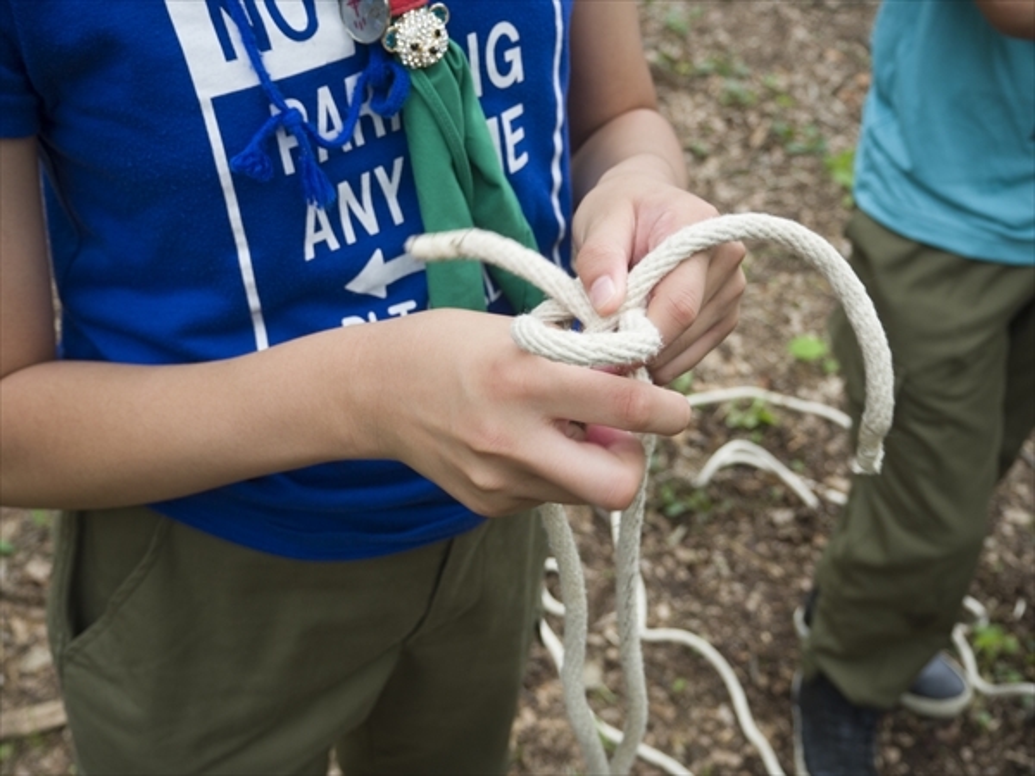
What's the physical length of the sneaker near (927, 685)?

About 0.23 metres.

Tell me the width of the sneaker near (927, 685) in the real world.

About 0.08 metres.

